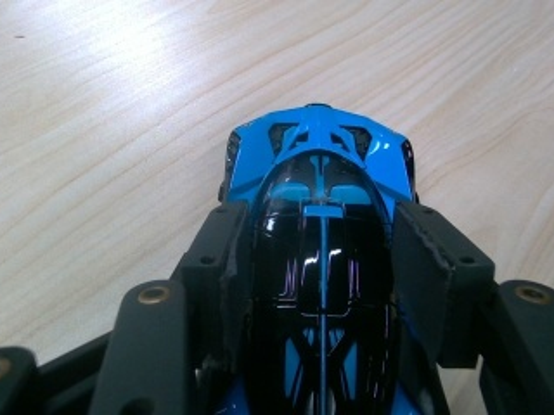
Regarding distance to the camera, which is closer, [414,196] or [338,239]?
[338,239]

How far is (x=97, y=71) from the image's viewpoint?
7.28 inches

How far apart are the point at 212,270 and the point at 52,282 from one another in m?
0.092

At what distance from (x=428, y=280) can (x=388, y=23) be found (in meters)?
0.184

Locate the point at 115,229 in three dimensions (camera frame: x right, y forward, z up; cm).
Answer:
(-6.1, 14.3, -0.8)

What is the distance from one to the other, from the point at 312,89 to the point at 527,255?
0.117 metres

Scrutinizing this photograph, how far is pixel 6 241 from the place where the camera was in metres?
0.139

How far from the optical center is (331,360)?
0.266ft

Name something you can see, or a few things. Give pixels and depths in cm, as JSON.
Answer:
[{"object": "glossy blue-and-black toy car", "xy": [317, 225], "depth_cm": 9.3}]

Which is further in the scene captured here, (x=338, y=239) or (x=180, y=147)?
(x=180, y=147)

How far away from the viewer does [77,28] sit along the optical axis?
200mm

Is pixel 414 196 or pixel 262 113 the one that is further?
pixel 262 113

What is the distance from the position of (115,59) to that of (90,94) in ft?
0.082

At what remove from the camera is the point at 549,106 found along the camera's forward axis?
0.182m

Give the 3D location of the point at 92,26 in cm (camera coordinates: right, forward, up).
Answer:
(-9.8, 20.1, 9.6)

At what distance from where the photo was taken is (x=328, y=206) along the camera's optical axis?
0.097 meters

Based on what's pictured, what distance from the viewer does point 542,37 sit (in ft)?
0.687

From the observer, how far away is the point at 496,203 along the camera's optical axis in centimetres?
15.2
